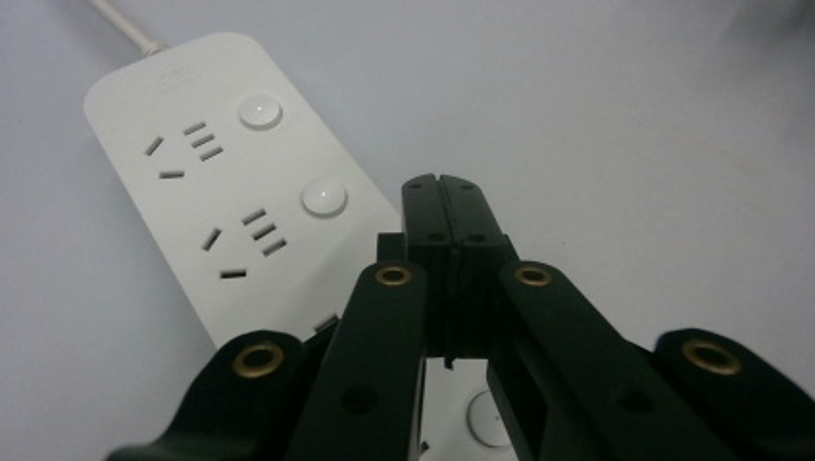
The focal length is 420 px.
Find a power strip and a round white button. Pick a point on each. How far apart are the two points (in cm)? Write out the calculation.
Power strip: pixel (264, 210), depth ≈ 13.6 cm
Round white button: pixel (262, 110), depth ≈ 15.0 cm
Difference across the image ≈ 3.7 cm
Depth difference = 15.0 − 13.6 = 1.4 cm
Distance = √(difference across the image² + depth difference²) = √(3.7² + 1.4²) = 4.0 cm
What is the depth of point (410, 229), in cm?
8.8
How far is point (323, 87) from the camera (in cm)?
20.0
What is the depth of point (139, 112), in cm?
14.6
